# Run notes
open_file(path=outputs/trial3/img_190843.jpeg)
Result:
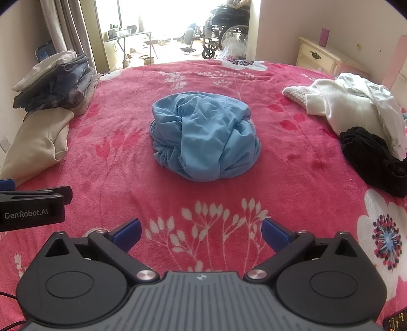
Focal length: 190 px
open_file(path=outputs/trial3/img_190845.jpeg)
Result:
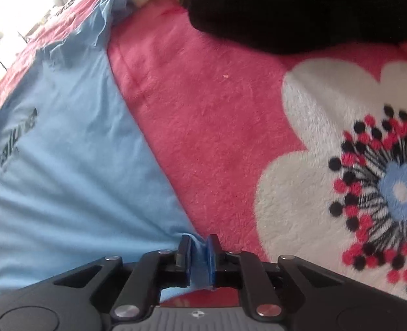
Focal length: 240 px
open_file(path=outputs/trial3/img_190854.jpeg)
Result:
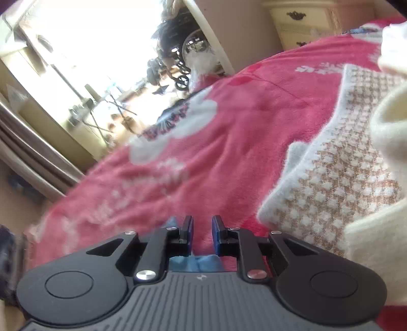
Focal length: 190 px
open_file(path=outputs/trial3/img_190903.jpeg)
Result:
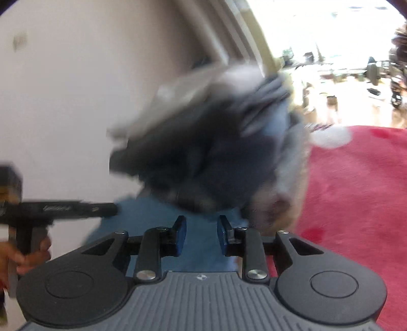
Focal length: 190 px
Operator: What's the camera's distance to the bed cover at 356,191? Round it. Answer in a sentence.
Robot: The bed cover at 356,191 lies at roughly 21cm from the camera.
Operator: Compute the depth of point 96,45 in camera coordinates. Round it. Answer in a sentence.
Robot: From the viewpoint of this photo, point 96,45 is 68cm away.
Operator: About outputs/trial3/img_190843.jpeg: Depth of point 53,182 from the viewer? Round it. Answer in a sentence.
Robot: The camera sees point 53,182 at a depth of 33cm.
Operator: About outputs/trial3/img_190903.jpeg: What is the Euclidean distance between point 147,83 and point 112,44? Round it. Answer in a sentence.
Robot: The distance from point 147,83 to point 112,44 is 31cm.
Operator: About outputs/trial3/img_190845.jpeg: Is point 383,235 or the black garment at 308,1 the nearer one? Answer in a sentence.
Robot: Between the black garment at 308,1 and point 383,235, the nearer to the camera turns out to be point 383,235.
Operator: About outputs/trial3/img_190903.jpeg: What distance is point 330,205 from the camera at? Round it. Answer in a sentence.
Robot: Looking through the camera, point 330,205 is about 22cm away.
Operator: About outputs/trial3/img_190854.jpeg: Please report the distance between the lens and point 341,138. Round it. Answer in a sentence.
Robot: Along the camera's viewing axis, point 341,138 is 14cm out.
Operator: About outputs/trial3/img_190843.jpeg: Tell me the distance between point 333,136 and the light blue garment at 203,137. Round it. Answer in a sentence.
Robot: The light blue garment at 203,137 lies at a distance from point 333,136 of about 38cm.
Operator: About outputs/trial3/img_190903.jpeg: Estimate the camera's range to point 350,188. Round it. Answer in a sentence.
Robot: In camera coordinates, point 350,188 has a depth of 22cm.
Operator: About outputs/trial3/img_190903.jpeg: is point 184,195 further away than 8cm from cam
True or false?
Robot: true
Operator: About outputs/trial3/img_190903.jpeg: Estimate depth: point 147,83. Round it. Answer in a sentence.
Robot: Point 147,83 lies at roughly 92cm from the camera.
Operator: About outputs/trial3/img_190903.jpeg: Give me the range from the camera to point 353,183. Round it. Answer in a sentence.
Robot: The camera sees point 353,183 at a depth of 22cm.
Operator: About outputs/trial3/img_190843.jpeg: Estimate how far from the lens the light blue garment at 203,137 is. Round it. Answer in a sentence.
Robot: Seen from the camera, the light blue garment at 203,137 lies at a depth of 31cm.
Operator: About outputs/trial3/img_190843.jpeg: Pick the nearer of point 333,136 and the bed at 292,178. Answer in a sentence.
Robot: Point 333,136 and the bed at 292,178 differ in depth, and the closer of them is the bed at 292,178.
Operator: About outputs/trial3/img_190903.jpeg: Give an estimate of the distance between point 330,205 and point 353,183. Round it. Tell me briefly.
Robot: Straight-line distance, point 330,205 to point 353,183: 6cm.
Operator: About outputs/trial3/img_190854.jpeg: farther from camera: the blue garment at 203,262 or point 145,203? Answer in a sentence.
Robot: Of the two, the blue garment at 203,262 and point 145,203, the farther is point 145,203.
